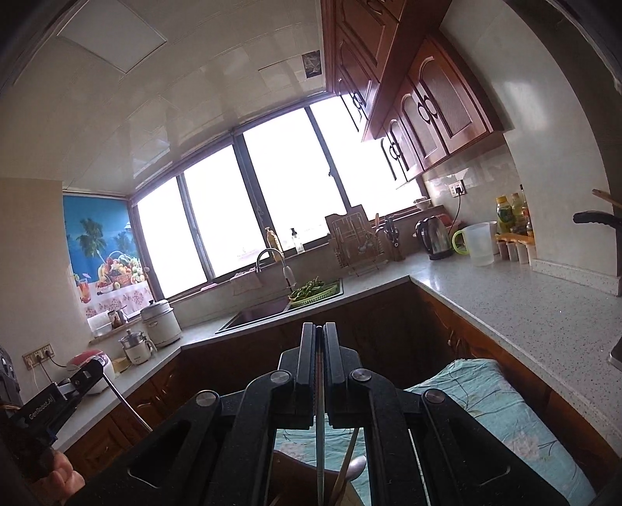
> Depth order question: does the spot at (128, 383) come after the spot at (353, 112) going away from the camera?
No
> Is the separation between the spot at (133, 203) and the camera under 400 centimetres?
Yes
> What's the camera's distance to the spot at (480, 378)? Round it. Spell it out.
Thirty-four centimetres
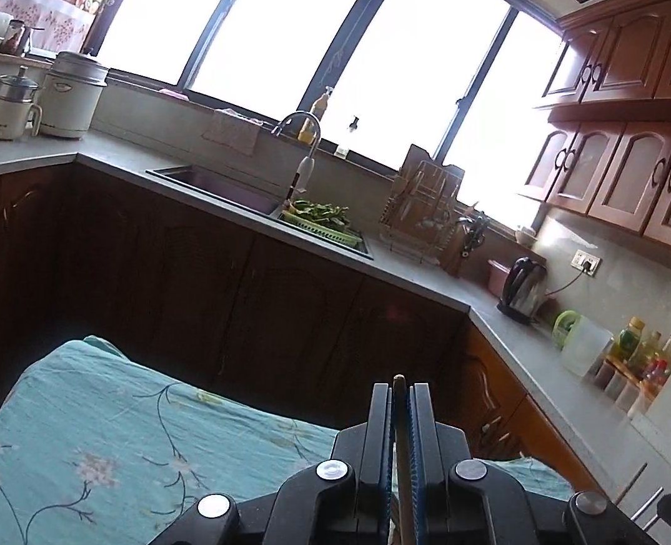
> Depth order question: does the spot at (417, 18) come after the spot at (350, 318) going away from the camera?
Yes
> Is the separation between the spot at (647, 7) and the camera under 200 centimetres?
Yes
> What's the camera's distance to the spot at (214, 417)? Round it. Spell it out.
Thirty-seven centimetres
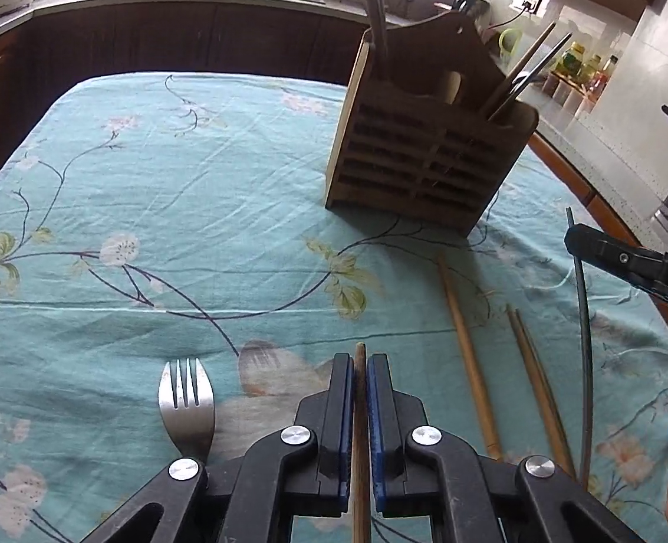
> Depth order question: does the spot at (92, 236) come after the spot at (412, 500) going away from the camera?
Yes
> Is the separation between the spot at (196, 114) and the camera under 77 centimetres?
Yes
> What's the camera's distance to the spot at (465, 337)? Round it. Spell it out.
Twenty-six centimetres
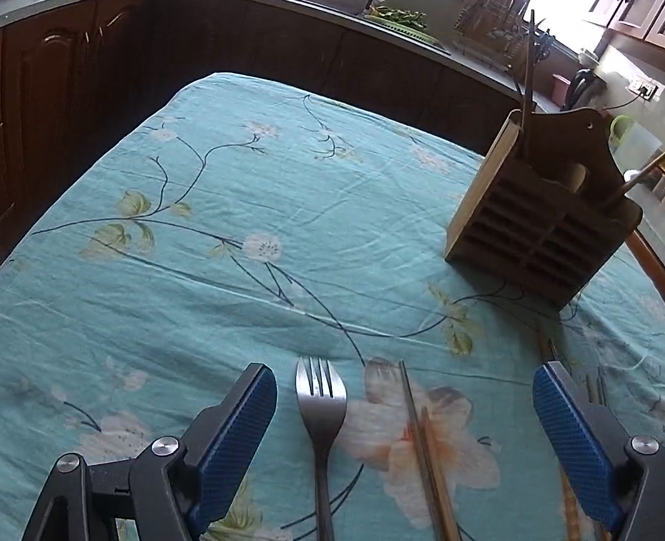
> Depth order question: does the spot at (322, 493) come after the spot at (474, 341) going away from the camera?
No
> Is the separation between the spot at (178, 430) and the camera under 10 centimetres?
No
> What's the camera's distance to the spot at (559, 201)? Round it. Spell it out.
Thirty centimetres
